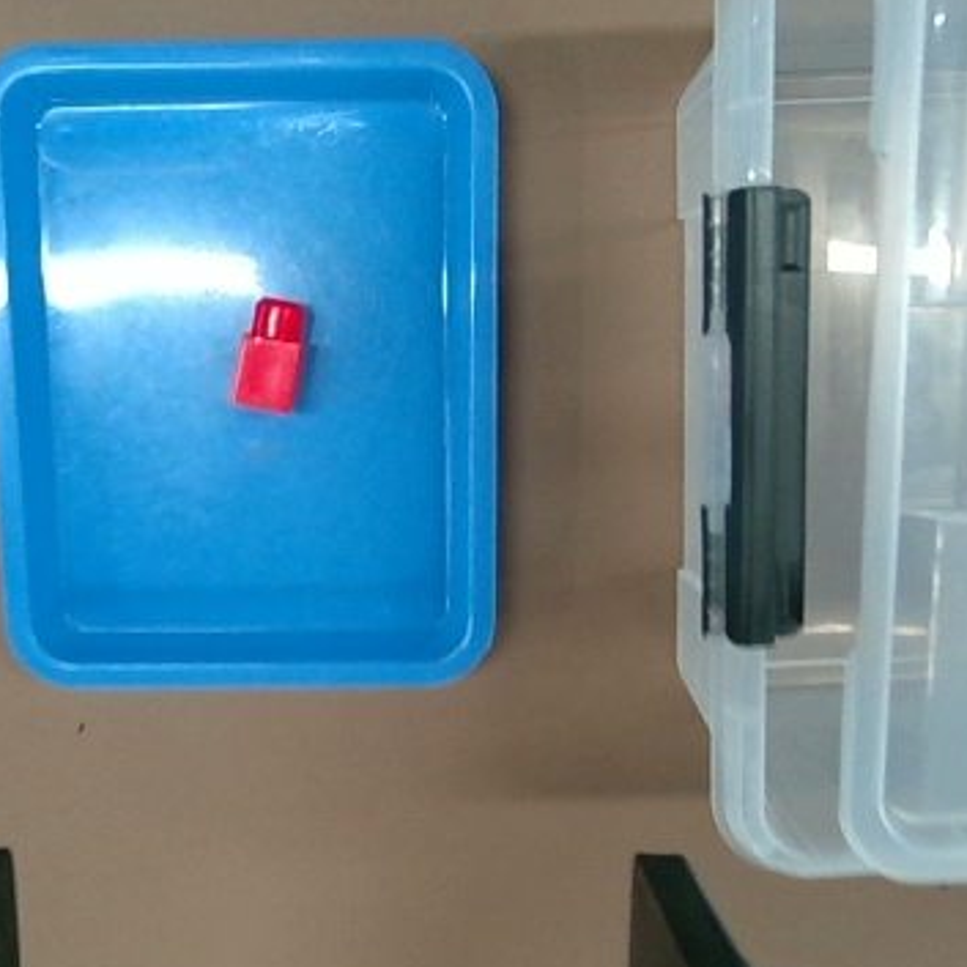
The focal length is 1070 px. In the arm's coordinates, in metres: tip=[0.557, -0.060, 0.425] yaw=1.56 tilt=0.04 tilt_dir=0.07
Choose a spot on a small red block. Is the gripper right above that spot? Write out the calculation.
Small red block: pixel (275, 357)
Spot straight below the gripper: (369, 530)
Gap right in the picture ≈ -0.046 m
Gap up in the picture ≈ 0.096 m
Picture right, in the arm's axes = (cos(yaw), sin(yaw)) = (cos(1.56), sin(1.56)) = (0.011, 1.000)
Picture up, in the arm's axes = (-sin(yaw), cos(yaw)) = (-1.000, 0.011)
Move = gap right × picture right + gap up × picture up = -0.046 × (0.011, 1.000) + 0.096 × (-1.000, 0.011) = (-0.097, -0.045) m
New position = tip + move = (0.557, -0.060) + (-0.097, -0.045) = (0.460, -0.105) m
Distance to move = √((-0.097)² + (-0.045)²) = 0.107 m
Lined up (within 0.02 m)? 0.107 ≥ 0.02, so no
